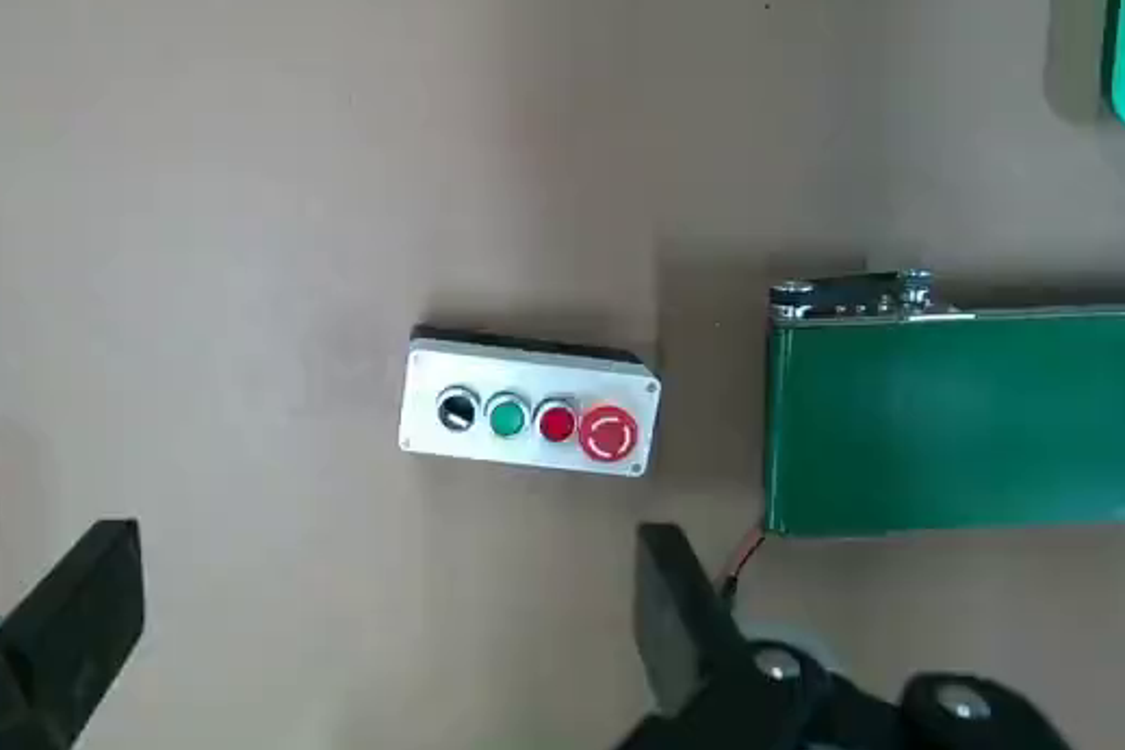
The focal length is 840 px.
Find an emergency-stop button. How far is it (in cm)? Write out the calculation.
Location: (605, 430)
Edges: (579, 433), (636, 433)
Size in pixels = 636 - 579 = 57 px
Physical size ≈ 3.7 cm
Distance from the camera = focal length · physical size / size in pixels = 840 · 3.7 / 57 = 54.5 cm
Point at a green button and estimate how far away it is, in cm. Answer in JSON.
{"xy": [506, 419], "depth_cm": 55.4}
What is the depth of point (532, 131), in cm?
59.9
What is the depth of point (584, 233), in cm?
61.2
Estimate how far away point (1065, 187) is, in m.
0.61
